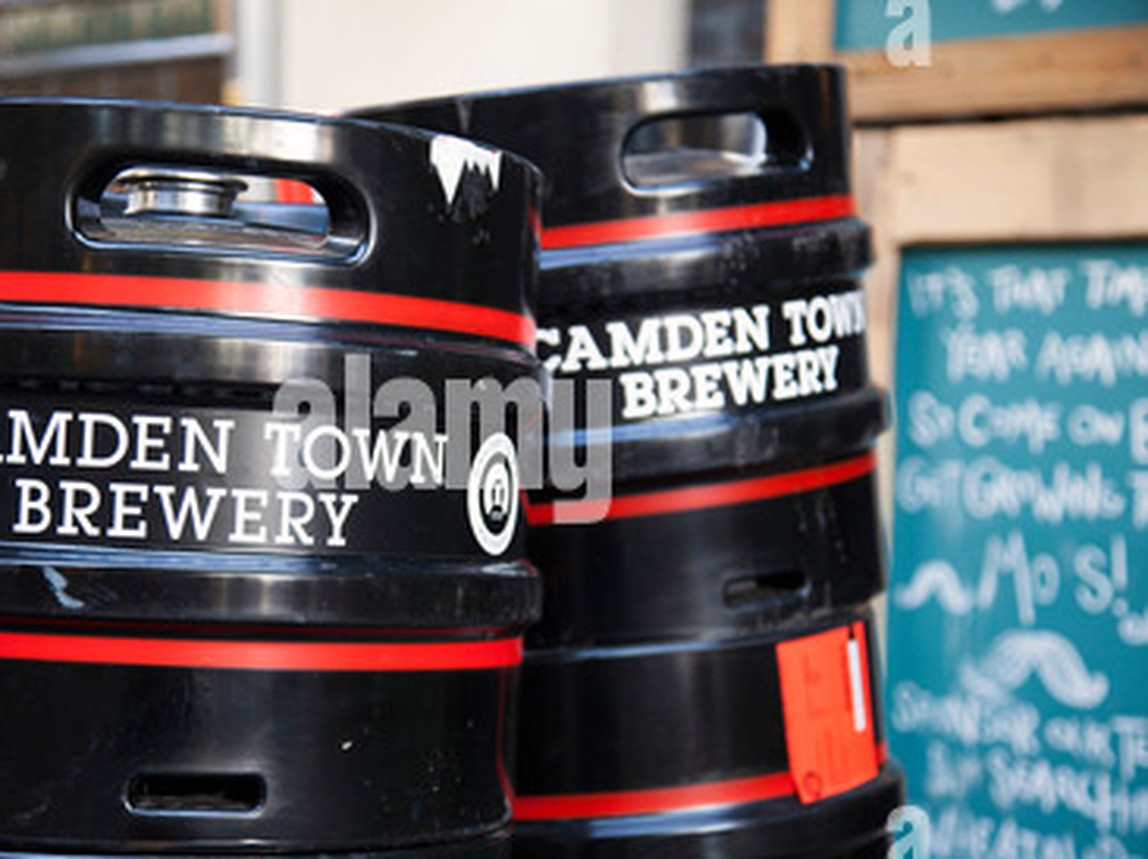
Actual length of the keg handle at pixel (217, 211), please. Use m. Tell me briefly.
About 0.16 meters.

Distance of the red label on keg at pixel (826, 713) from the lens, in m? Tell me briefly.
About 1.83 meters.

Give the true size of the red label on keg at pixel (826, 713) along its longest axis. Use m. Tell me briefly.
0.10 meters or so.

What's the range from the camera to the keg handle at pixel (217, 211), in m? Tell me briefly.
The keg handle at pixel (217, 211) sits about 1.59 meters away.

